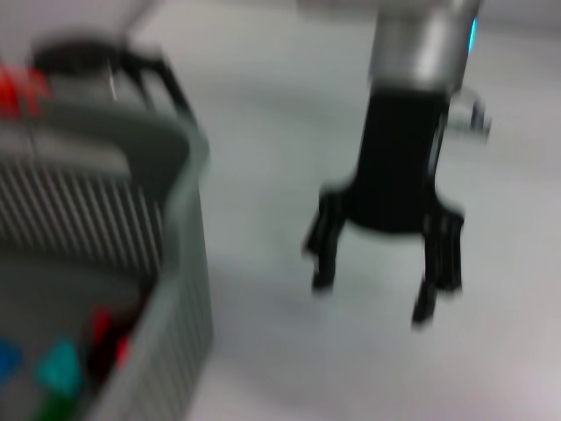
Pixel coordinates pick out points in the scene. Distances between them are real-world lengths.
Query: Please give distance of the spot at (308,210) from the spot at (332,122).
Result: 146 millimetres
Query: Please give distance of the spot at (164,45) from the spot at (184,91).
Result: 121 millimetres
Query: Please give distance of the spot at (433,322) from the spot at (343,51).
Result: 426 millimetres
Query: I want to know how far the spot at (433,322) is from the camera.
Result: 428 millimetres
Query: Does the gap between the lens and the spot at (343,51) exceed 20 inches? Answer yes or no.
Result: Yes
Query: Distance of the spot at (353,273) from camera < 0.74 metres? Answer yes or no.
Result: Yes
